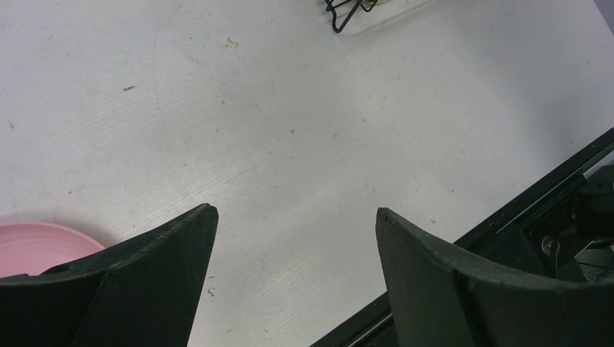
For point (390,26) and point (208,68), how much farther from the camera is the first?
Answer:
It's 6.2 centimetres farther away.
I want the one farther from the camera, point (308,90) or point (83,203).
Answer:
That would be point (308,90).
please estimate depth for point (597,111)
Answer:
Looks like 48.7 centimetres.
Point (83,203) to point (390,26), how far?
Answer:
Straight line: 42.5 centimetres.
